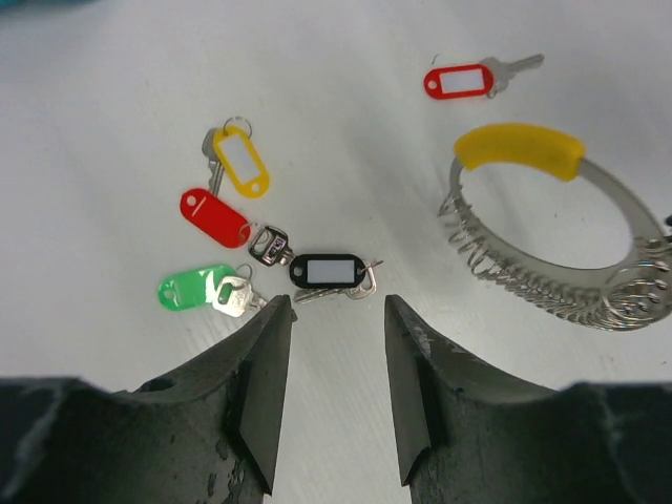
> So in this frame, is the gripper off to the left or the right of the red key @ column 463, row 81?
Left.
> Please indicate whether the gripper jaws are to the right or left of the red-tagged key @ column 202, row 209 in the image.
Right.
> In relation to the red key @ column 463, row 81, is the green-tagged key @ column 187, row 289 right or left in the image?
Left.
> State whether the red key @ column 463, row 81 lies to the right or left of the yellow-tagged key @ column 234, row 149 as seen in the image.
Right.
